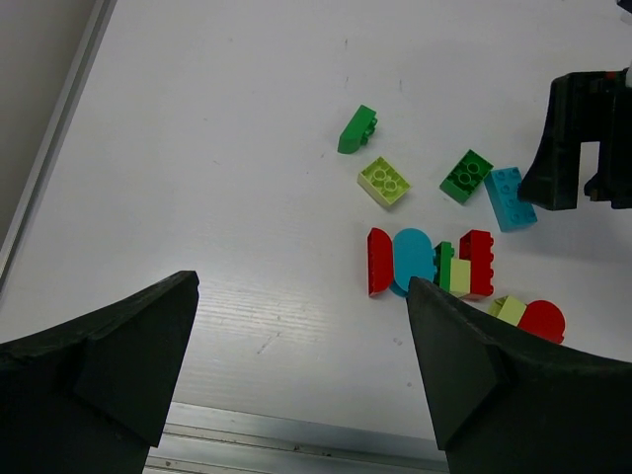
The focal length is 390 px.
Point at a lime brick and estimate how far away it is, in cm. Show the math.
Position in the image: (384, 182)
Edges: (367, 167), (399, 199)
Span in the image = √((399 - 367)² + (199 - 167)²) = 45 px
Real span ≈ 4.8 cm
Distance from the camera = focal length × real span / span in the image = 390 × 4.8 / 45 = 41.6 cm
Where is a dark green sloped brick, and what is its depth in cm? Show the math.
Position in the image: (356, 129)
Edges: (343, 153), (372, 109)
Span in the image = √((372 - 343)² + (153 - 109)²) = 53 px
Real span ≈ 5.4 cm
Distance from the camera = focal length × real span / span in the image = 390 × 5.4 / 53 = 39.7 cm
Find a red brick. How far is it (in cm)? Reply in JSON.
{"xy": [478, 262], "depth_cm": 36.7}
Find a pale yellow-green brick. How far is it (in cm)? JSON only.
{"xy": [459, 278], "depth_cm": 36.1}
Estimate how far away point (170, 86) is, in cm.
45.2
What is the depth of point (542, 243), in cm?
40.5
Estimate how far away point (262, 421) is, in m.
0.354
